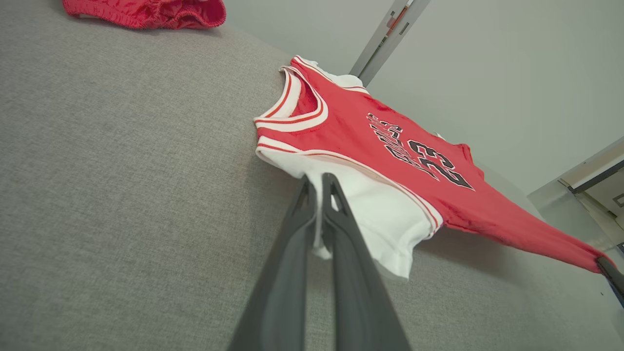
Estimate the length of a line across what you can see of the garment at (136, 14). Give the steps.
Actual size ≈ 17.3 cm
Endpoints: (69, 14), (225, 14)
Size in the image = 225 - 69 = 156 px
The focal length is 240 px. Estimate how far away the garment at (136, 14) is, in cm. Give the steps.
Depth = focal length × actual size / size in the image = 240 × 17.3 / 156 = 26.6 cm
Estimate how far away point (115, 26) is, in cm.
25.5
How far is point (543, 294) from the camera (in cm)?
33.0
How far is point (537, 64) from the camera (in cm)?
69.5
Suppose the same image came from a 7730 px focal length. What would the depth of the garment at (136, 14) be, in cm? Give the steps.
Depth = focal length × actual size / size in the image = 7730 × 17.3 / 156 = 857.2 cm
